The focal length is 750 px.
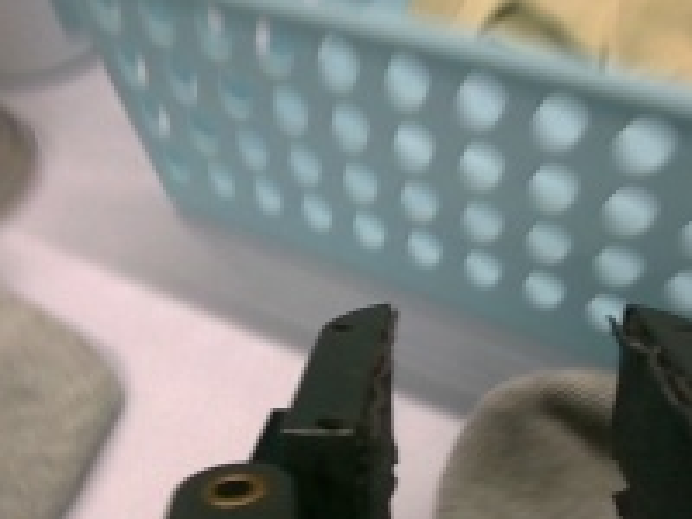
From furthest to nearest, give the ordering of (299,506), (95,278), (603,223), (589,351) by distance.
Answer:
(95,278) → (589,351) → (603,223) → (299,506)

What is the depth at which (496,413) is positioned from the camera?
0.14 meters

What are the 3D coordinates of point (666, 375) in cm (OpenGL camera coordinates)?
(3.8, -1.3, -8.4)

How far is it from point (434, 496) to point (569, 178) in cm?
7.3

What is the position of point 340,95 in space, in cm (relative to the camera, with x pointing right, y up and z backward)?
(0.0, 3.3, -15.5)

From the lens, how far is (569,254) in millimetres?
150

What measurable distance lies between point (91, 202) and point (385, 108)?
123 mm

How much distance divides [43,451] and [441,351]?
0.09 m

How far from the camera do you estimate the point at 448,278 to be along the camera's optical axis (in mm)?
179

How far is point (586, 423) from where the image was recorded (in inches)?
5.38

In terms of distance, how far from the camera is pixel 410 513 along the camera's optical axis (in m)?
0.16

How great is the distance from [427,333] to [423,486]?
0.04m

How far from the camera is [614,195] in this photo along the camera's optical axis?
133 millimetres

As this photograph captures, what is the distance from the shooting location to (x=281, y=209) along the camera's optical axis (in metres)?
0.20

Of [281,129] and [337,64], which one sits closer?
[337,64]

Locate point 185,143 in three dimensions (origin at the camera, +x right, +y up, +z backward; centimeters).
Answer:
(-4.0, 2.9, -20.0)

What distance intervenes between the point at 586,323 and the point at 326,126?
0.233ft

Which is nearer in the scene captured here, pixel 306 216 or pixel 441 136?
pixel 441 136

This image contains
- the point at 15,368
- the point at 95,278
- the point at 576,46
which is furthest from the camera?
the point at 576,46

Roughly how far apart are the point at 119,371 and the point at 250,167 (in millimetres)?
60

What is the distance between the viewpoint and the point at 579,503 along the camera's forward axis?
5.27 inches

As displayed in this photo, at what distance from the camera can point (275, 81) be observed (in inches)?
6.40

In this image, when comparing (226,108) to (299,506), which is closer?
(299,506)
